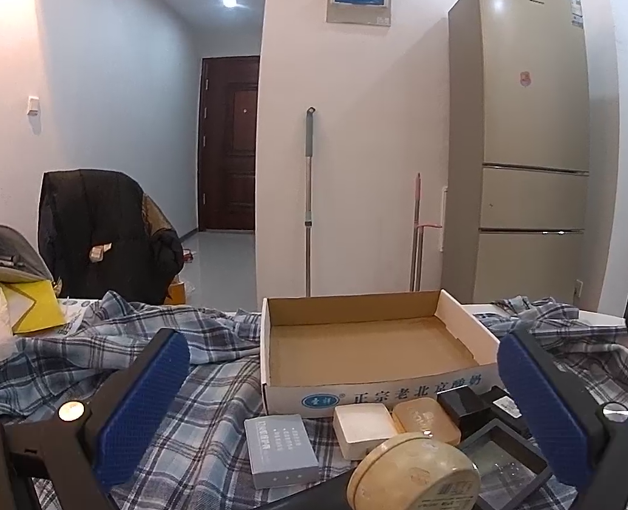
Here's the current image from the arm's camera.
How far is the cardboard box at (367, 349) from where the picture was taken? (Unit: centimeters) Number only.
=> 42.5
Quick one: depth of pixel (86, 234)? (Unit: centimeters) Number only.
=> 132.5
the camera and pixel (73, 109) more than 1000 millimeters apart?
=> yes
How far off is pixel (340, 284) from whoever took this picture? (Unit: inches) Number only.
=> 74.3
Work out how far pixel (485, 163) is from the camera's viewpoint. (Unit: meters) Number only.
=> 1.262
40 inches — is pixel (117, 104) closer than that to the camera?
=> no
